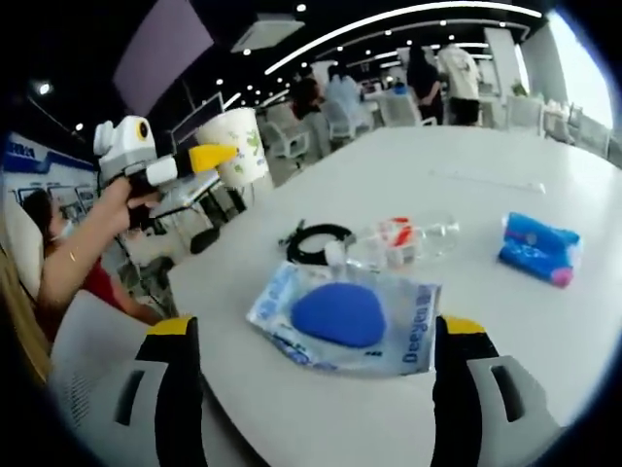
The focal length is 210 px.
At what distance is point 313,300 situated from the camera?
23.7 cm

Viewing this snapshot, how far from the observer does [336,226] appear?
35.5 centimetres

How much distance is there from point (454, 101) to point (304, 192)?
244.7 centimetres

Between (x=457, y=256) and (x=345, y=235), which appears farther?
(x=345, y=235)

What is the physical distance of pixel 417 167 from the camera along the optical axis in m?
0.464

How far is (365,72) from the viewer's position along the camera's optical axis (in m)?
2.615

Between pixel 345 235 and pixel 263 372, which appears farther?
pixel 345 235

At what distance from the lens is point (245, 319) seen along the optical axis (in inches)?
9.99

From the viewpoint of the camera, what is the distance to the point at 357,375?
0.154 meters

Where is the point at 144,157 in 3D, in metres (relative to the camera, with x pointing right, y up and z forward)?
(-0.211, 0.090, 0.178)

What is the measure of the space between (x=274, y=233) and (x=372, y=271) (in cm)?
24.3

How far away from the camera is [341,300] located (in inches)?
8.84

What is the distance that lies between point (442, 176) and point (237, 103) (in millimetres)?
5013

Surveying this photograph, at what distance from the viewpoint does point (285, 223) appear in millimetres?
445

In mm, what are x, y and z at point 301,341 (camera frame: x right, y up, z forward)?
(-14, -120, 200)

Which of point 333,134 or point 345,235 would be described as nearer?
point 345,235

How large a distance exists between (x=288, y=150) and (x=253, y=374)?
272.3 cm
